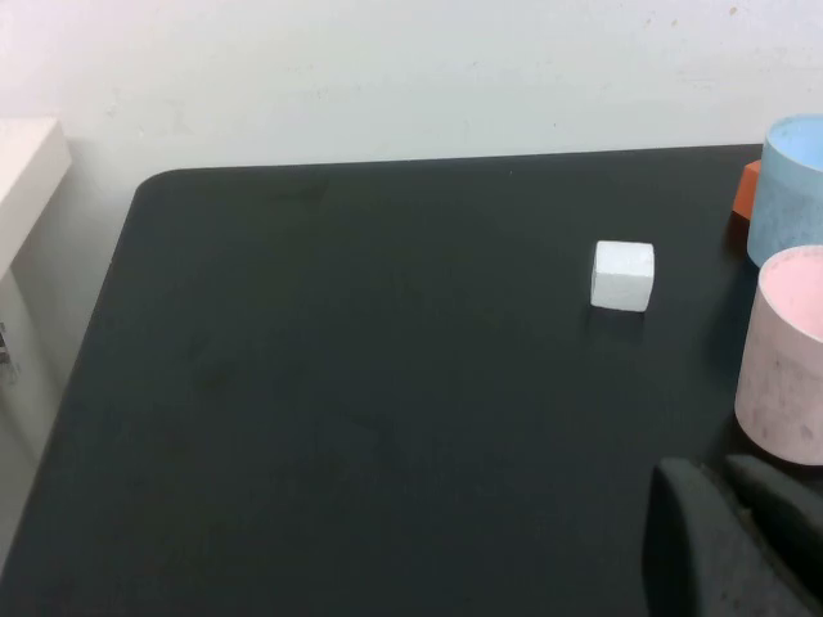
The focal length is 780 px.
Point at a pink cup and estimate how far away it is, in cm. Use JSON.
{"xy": [787, 356], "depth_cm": 34.7}
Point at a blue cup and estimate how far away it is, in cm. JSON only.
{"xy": [787, 187], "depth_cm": 46.0}
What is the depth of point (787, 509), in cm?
9.7
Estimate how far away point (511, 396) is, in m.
0.425
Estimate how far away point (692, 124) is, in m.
0.645
